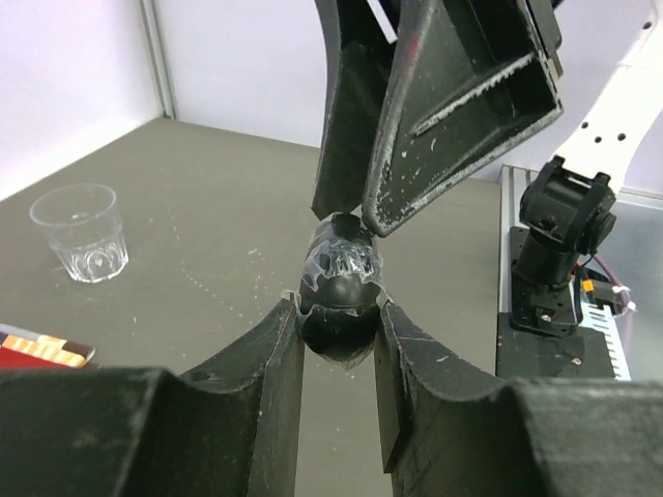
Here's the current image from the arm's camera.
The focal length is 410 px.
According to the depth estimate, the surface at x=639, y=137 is 0.381 m from the camera.
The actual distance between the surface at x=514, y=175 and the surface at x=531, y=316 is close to 0.363 m.
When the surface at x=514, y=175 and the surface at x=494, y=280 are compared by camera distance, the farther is the surface at x=514, y=175.
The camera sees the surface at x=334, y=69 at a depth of 0.179 m.
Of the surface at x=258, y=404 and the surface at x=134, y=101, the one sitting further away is the surface at x=134, y=101.
